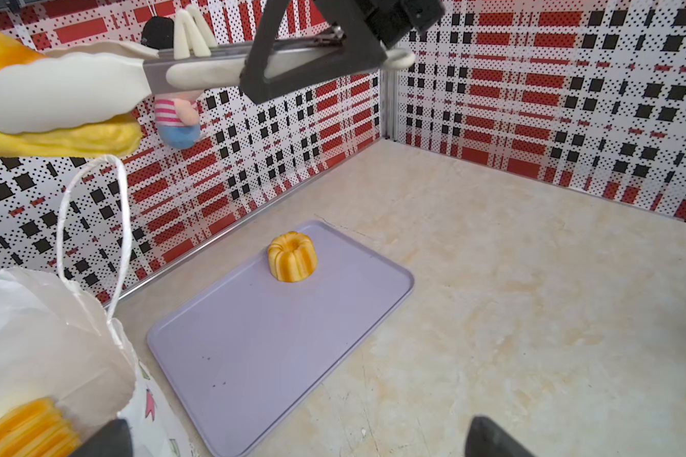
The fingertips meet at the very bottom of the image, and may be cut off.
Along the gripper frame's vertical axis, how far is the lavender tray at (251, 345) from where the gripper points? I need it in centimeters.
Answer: down 27.7
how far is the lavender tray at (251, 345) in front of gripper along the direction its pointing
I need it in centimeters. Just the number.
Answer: 33.3
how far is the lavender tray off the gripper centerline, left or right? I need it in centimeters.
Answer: left 6.6
